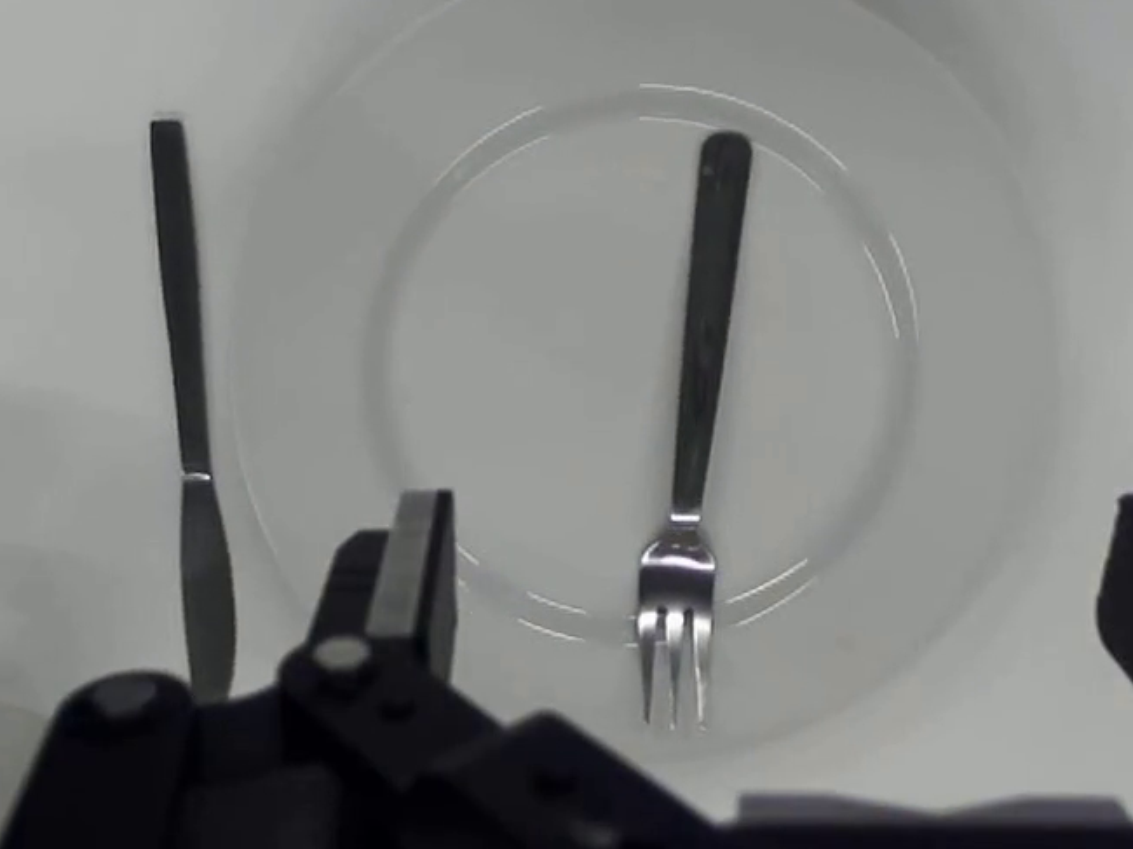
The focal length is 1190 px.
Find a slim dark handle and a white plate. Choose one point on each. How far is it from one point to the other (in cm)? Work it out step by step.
Slim dark handle: pixel (722, 168), depth ~ 37.1 cm
White plate: pixel (466, 234), depth ~ 37.3 cm
Offset across the image ~ 8.2 cm
Depth offset = 37.3 - 37.1 = 0.2 cm
Total distance = sqrt(offset across the image**2 + depth offset**2) = sqrt(8.2**2 + 0.2**2) = 8.2 cm
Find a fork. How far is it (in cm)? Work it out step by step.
Location: (675, 600)
Edges: (669, 690), (713, 134)
Apparent span = sqrt((713 - 669)**2 + (690 - 134)**2) = 558 px
Real span ~ 18.0 cm
Distance = focal length * real span / apparent span = 1190 * 18.0 / 558 = 38.4 cm
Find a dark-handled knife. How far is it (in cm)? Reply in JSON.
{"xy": [211, 609], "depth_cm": 40.2}
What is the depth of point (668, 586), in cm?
39.0
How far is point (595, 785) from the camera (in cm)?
8.9
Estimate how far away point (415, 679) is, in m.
0.111
